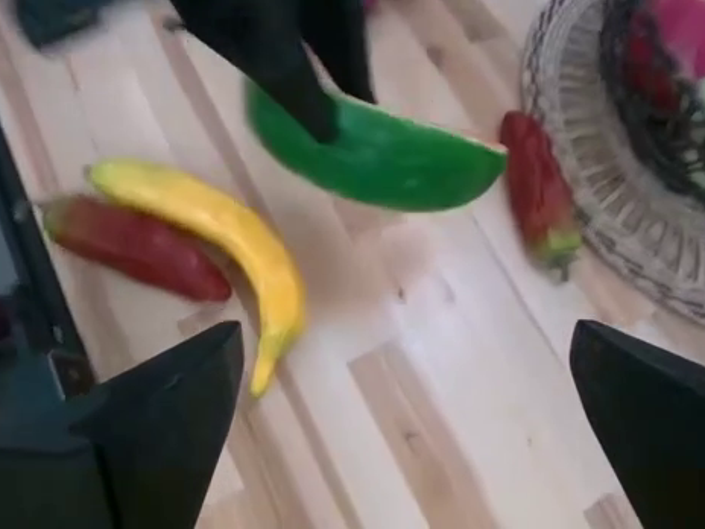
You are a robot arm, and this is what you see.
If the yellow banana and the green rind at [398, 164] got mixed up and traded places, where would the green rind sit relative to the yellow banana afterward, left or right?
left
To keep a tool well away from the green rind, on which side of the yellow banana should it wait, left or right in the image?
left
